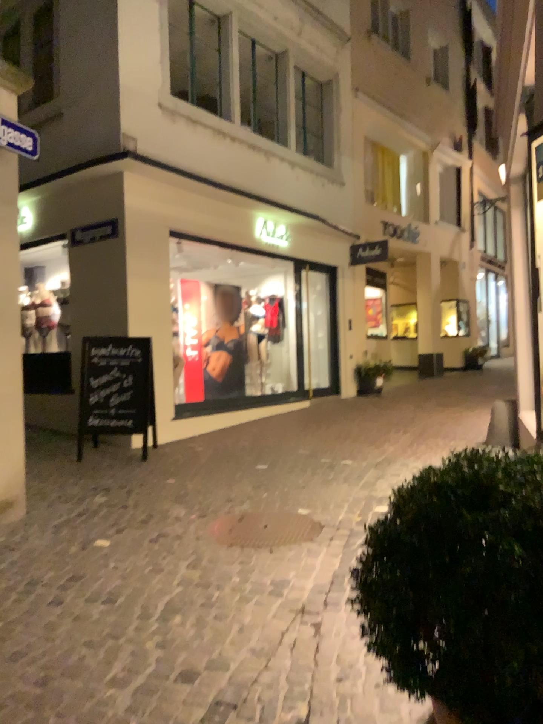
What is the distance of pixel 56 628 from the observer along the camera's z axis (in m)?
2.63

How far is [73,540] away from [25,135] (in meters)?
2.67

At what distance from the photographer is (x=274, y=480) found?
4953 millimetres

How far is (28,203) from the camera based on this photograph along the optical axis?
15.8 ft

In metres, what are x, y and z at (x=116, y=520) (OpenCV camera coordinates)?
(-1.04, 1.12, 4.07)

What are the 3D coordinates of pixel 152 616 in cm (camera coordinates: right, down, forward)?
(-53, 118, 273)

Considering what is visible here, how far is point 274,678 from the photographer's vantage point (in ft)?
7.38

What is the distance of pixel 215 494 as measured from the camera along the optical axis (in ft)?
15.2

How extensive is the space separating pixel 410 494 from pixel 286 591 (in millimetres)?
1854

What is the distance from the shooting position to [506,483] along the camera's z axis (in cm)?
120

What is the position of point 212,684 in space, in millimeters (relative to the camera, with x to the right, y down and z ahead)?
(-214, 1212, 2221)

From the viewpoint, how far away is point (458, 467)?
1.32 meters

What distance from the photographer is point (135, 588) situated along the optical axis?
303 centimetres

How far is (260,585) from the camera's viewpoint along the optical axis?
305cm
